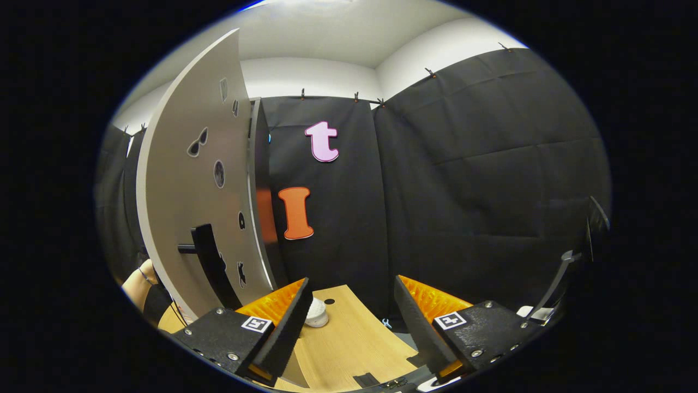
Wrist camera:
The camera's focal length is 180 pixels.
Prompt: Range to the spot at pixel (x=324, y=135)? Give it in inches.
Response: 39.0

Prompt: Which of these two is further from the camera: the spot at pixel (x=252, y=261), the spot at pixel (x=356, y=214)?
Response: spot at pixel (x=356, y=214)

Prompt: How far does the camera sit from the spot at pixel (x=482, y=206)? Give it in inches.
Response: 22.8

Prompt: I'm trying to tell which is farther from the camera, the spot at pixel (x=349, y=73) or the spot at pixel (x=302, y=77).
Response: spot at pixel (x=349, y=73)

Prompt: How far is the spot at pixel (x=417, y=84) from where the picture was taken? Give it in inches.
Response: 31.2

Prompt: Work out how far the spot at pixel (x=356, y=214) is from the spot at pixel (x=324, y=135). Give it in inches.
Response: 22.6

